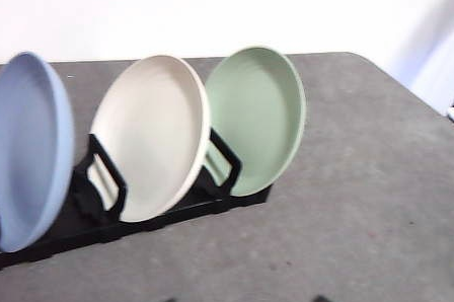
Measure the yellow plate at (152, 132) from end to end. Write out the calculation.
Real size ≈ 20.3 cm
Opposite edges: (145, 220), (153, 56)
Size in the image = √((153 - 145)² + (220 - 56)²) = 164 px
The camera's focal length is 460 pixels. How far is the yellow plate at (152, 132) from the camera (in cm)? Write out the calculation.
Depth = focal length · real size / size in the image = 460 · 20.3 / 164 = 56.9 cm
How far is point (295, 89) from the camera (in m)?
0.573
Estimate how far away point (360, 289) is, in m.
0.594
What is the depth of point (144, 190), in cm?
55.5
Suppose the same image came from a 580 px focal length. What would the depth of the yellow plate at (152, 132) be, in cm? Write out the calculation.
Depth = focal length · real size / size in the image = 580 · 20.3 / 164 = 71.8 cm
